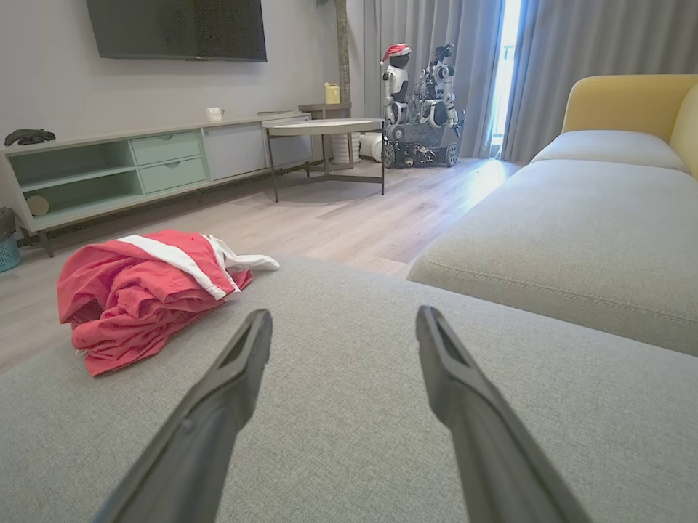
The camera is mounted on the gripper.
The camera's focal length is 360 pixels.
The point at (456, 156) lies at a distance from the garment at (145, 290) of about 3587 mm.
Along the camera's viewing axis, the point at (238, 229) is 1948 mm out.
Measured from the camera, the garment at (145, 290) is 370 mm away.
The z-distance from the camera to the point at (534, 402) is 278 mm.
The point at (456, 156) sits deeper in the scene than the point at (87, 353), by 3181 mm.
